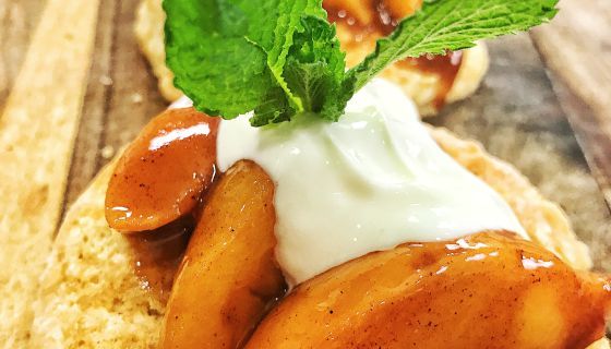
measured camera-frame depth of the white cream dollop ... 15.8 centimeters
